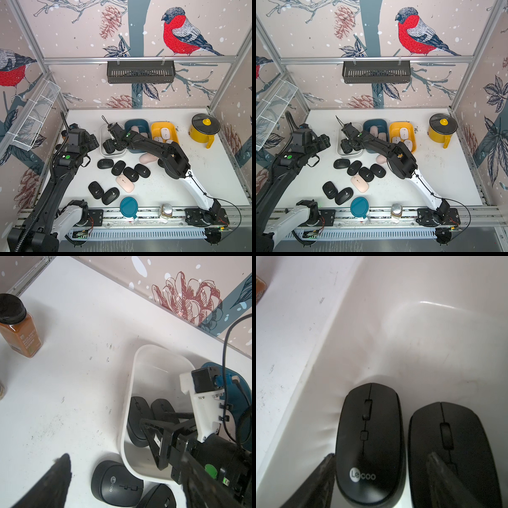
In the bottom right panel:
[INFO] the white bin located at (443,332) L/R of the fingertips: right
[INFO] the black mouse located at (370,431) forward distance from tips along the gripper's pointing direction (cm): 2.2
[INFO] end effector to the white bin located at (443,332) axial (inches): 3.1
